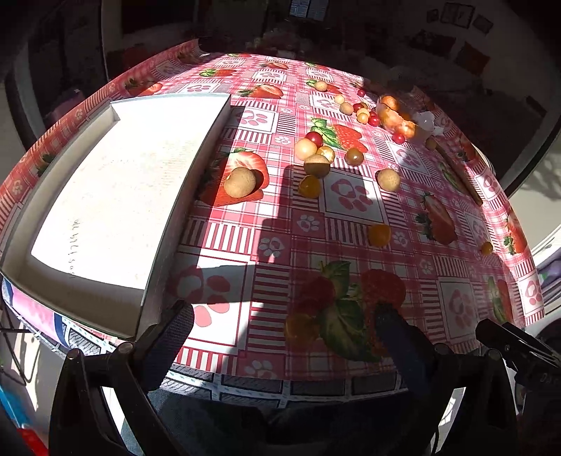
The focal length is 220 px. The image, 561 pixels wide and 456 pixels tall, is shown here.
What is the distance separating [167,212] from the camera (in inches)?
6.34

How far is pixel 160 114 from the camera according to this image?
234 mm

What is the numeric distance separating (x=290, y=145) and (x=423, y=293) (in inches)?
8.44

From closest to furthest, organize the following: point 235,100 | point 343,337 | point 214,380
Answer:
point 214,380, point 343,337, point 235,100

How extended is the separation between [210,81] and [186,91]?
0.07 m

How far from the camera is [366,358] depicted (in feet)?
0.42

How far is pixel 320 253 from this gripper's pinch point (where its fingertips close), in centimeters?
5.5

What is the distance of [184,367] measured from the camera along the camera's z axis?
0.11 m

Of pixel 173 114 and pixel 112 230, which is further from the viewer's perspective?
pixel 173 114

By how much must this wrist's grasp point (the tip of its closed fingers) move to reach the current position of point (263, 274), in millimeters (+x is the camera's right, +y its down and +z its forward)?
(-13, -10, 22)

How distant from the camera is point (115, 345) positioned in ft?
0.33

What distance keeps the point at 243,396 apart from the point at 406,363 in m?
0.09

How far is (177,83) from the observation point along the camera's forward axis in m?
0.32

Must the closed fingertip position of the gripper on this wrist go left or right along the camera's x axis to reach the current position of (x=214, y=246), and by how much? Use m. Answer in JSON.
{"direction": "left", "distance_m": 0.051}

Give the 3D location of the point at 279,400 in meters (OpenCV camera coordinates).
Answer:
(-0.002, 0.099, 0.107)

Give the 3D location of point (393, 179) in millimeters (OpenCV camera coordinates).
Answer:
(121, -66, 209)

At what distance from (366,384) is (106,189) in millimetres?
281

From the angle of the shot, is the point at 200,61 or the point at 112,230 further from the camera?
the point at 200,61

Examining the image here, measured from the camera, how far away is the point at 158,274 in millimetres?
117

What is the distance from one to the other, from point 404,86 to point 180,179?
168.1 cm

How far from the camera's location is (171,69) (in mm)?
357

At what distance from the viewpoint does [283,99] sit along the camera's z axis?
315 millimetres

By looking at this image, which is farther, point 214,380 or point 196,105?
point 196,105

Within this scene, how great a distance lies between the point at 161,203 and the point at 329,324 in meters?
0.17

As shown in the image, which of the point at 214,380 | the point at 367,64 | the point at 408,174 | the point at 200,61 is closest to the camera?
the point at 214,380

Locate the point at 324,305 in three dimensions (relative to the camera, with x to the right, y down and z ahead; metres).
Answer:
(0.030, 0.047, 0.147)

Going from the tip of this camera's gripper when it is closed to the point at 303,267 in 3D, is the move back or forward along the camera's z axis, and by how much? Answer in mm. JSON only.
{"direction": "forward", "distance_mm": 30}
